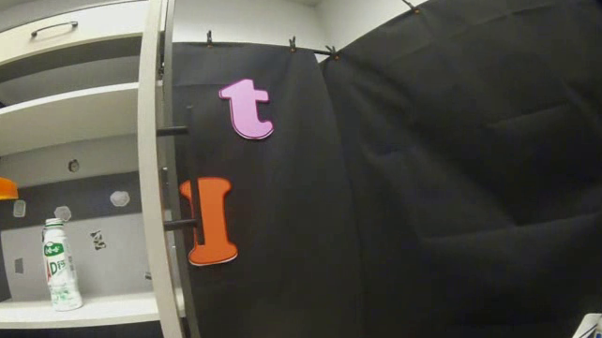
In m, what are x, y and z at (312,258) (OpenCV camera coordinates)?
(0.047, 0.361, 1.031)

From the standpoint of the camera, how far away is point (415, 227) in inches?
37.54

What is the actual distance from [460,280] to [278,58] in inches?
46.29

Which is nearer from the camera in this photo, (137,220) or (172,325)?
(172,325)

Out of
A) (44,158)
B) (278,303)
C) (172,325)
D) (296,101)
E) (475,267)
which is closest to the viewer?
(172,325)

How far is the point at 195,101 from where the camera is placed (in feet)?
3.331

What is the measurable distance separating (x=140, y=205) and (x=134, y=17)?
21.40 inches

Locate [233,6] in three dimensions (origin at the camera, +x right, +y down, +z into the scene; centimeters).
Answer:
(-38.7, -132.1, 178.9)

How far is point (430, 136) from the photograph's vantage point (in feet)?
3.056

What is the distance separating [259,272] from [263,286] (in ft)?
0.195

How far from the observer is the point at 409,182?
3.252 feet

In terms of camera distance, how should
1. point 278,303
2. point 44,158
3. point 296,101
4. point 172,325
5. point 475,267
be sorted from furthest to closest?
1. point 296,101
2. point 278,303
3. point 475,267
4. point 44,158
5. point 172,325

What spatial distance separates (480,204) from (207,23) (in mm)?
1797

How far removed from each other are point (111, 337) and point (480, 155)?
3.974ft

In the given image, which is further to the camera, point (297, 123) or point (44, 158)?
point (297, 123)

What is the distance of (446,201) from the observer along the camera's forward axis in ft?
2.895

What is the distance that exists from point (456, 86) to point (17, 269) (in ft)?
4.635

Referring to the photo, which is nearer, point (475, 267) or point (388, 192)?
point (475, 267)

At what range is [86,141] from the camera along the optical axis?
2.216 ft

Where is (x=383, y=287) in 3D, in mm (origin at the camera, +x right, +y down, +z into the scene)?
(323, 479, 1006)

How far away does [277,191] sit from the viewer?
3.450ft

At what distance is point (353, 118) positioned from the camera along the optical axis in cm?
118.2

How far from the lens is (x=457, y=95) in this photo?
850 mm
